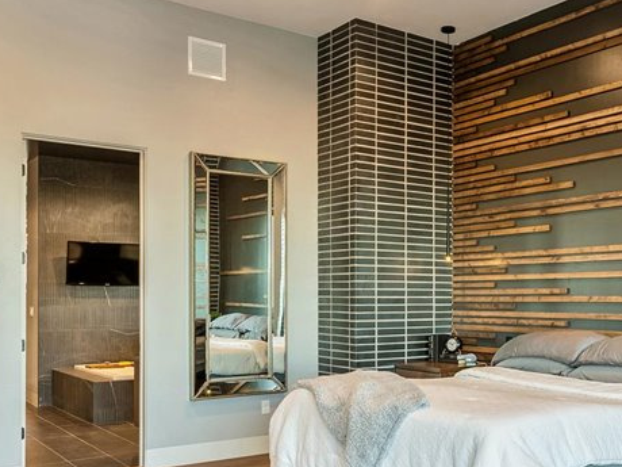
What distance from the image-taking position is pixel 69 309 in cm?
869

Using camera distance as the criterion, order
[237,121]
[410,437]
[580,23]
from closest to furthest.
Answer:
1. [410,437]
2. [580,23]
3. [237,121]

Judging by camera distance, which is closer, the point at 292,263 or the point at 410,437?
the point at 410,437

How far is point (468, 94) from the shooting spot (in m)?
6.22

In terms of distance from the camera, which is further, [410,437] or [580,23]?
[580,23]

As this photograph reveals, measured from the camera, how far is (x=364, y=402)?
3.52m

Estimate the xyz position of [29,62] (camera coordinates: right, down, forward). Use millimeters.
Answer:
(-1704, -1048, 5416)

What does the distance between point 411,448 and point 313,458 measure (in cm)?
82

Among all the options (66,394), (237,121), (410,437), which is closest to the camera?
(410,437)

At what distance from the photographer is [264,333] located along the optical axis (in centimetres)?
607

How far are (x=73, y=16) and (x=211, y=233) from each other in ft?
5.41

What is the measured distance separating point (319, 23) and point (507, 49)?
1448 millimetres

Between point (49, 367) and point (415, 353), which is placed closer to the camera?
point (415, 353)

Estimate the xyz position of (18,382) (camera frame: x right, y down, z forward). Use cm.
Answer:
(-179, 96, 528)

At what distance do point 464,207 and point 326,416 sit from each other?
2.89 metres

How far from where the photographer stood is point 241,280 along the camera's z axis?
604cm

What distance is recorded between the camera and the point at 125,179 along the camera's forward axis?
355 inches

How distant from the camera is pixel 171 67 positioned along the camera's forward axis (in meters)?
5.87

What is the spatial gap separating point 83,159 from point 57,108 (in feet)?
11.0

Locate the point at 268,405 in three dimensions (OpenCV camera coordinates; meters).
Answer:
(-0.30, 1.34, 6.05)

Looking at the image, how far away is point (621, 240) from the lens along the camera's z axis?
4.70 meters

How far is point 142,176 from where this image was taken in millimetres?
5759

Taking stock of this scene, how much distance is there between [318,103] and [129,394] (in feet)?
11.0
